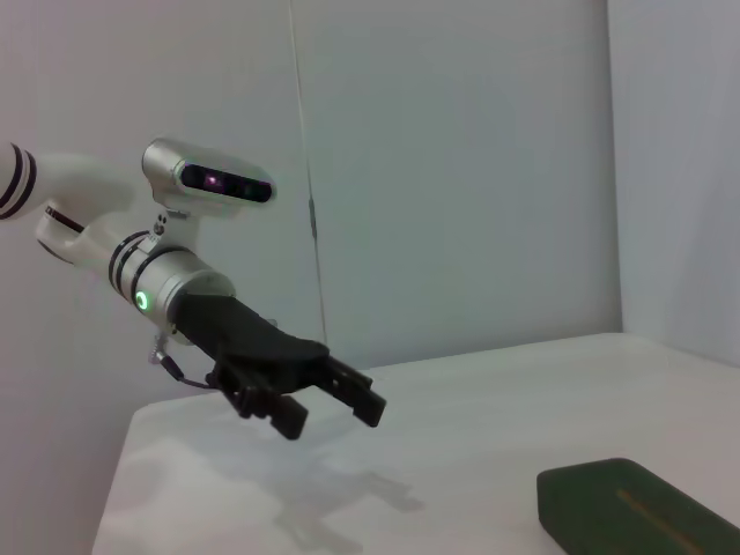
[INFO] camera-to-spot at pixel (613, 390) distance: 680 mm
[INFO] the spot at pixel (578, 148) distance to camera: 874 mm
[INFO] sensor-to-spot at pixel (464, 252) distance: 855 mm
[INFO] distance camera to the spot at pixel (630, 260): 871 mm
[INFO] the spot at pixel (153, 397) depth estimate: 782 mm
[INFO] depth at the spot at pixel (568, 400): 656 mm
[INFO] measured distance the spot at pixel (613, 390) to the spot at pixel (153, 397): 488 mm
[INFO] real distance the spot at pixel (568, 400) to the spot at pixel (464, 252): 256 mm
